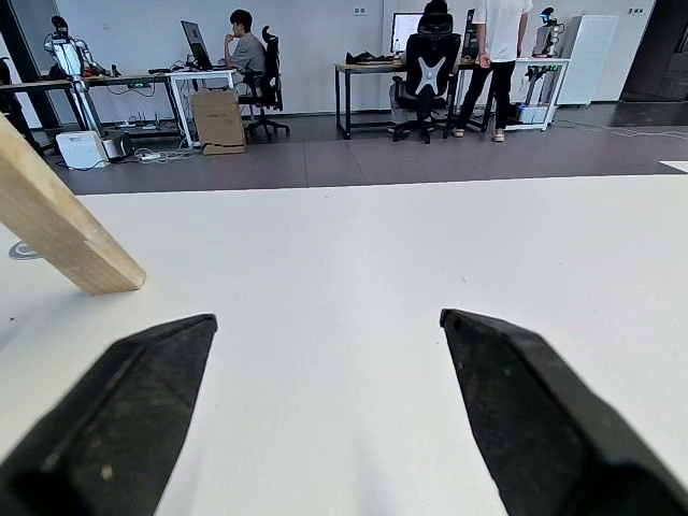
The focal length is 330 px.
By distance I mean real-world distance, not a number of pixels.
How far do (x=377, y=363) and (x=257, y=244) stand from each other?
0.540 feet

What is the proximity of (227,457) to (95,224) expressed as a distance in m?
0.169

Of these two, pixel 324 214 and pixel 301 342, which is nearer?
pixel 301 342

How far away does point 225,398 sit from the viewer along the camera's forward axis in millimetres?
169

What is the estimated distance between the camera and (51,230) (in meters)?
0.193

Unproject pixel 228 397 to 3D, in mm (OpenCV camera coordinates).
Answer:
(-57, 57, 170)

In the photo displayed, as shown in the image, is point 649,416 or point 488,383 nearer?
point 488,383

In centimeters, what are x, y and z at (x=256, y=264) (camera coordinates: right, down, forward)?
(-6.6, -1.8, 26.4)

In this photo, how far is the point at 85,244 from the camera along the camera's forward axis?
205 millimetres

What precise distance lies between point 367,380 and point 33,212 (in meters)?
0.207

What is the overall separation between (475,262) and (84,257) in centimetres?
27.8

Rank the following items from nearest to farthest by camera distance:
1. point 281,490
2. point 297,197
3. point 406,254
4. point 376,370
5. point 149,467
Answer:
point 149,467, point 281,490, point 376,370, point 406,254, point 297,197

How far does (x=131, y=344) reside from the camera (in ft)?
0.228

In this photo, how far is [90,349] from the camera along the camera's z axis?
0.659 feet

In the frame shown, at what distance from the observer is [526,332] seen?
0.070m

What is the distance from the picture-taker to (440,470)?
0.140 meters

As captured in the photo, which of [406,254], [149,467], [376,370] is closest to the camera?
[149,467]

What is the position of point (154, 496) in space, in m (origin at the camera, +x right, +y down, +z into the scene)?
(-0.038, 0.043, 0.067)

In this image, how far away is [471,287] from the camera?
0.773 ft

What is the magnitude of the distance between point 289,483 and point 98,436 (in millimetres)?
103

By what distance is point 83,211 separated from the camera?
0.202 meters

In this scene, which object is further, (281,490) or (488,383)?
(281,490)
